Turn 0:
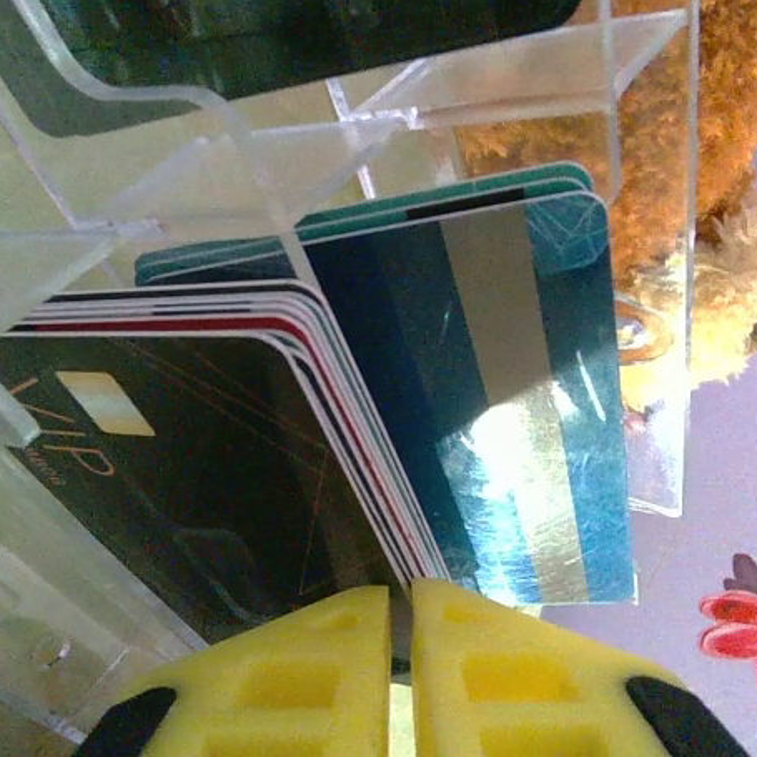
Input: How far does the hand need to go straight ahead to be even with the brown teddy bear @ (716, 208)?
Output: To be level with the brown teddy bear @ (716, 208), the gripper must still advance 11.7 centimeters.
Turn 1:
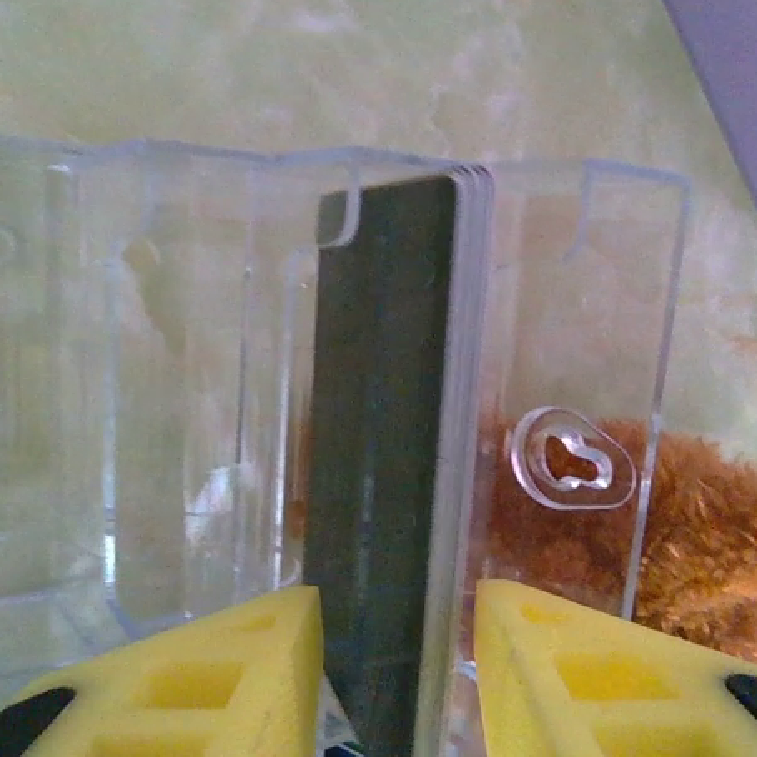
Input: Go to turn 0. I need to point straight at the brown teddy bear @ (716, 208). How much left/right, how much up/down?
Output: The end effector points straight at the brown teddy bear @ (716, 208) after shifting 9.3 centimeters right and 3.4 centimeters up.
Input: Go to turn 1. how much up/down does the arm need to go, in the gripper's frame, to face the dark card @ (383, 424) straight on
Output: For the arm to point straight at the dark card @ (383, 424), its up/down shift in the gripper's own frame is 2.9 centimeters up.
